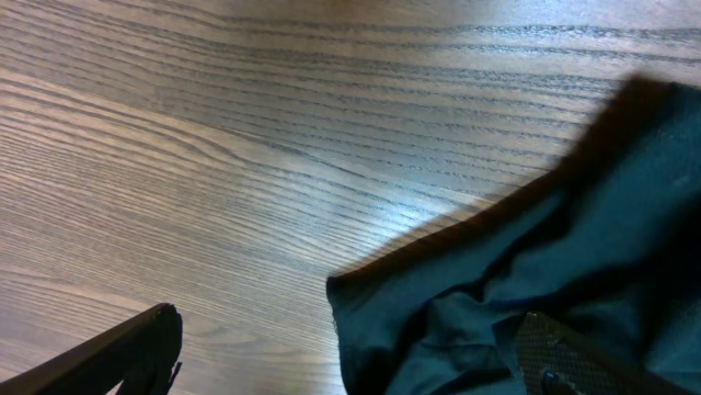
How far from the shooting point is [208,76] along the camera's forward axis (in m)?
0.158

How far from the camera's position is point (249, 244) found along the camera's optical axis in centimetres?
21.1

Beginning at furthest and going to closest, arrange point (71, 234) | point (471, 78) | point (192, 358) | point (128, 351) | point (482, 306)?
point (192, 358) → point (71, 234) → point (482, 306) → point (471, 78) → point (128, 351)

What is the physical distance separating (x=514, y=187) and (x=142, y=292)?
0.842 ft

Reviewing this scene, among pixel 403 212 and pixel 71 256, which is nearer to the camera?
pixel 403 212

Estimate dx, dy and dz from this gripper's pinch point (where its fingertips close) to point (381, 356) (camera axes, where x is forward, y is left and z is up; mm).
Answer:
(142, -20, -72)

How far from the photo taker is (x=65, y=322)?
0.301m

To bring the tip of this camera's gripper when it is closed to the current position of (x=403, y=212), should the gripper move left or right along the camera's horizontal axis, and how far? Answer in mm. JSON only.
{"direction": "right", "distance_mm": 27}

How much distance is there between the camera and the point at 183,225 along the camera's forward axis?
212 millimetres

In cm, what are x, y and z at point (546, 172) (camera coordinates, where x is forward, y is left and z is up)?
(15.5, -8.5, 1.1)

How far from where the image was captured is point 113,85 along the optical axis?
0.552 feet

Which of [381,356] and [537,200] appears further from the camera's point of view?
[381,356]

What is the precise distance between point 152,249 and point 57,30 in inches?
5.11

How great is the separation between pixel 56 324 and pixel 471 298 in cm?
34.6

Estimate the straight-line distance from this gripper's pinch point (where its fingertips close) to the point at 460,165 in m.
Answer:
0.095

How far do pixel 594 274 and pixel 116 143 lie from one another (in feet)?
0.815

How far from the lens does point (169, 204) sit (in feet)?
0.671

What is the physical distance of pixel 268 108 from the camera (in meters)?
0.161

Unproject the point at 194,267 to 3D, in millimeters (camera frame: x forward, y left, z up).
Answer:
(232, 103, -45)

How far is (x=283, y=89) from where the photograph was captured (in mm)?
155

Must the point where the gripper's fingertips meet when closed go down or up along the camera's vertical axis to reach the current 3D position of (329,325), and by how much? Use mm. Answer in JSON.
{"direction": "down", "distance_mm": 52}

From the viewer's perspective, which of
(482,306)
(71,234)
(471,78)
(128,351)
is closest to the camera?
(128,351)

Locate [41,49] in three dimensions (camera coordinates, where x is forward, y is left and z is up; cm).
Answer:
(16.5, 14.5, 6.9)

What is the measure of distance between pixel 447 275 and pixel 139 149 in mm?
176

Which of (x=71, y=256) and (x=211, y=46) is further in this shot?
(x=71, y=256)

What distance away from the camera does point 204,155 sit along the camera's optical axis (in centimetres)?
18.2

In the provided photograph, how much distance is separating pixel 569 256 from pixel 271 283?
0.168 metres
